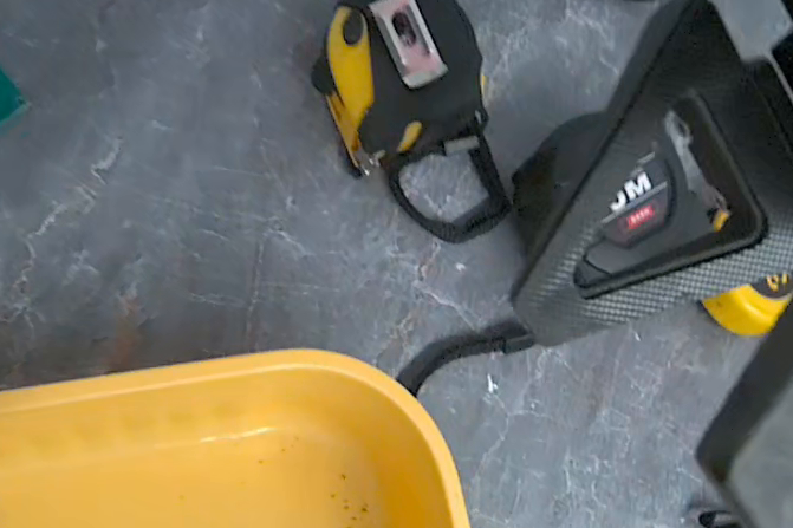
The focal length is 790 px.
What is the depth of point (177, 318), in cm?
29.6
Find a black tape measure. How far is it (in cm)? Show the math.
Position in the image: (395, 70)
Opposite edges: (337, 127), (484, 91)
Apparent span = sqrt((484 - 337)^2 + (127 - 91)^2) = 151 px
True span ≈ 5.8 cm
Depth = focal length * true span / apparent span = 790 * 5.8 / 151 = 30.3 cm
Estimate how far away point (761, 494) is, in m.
0.102
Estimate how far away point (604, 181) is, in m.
0.171
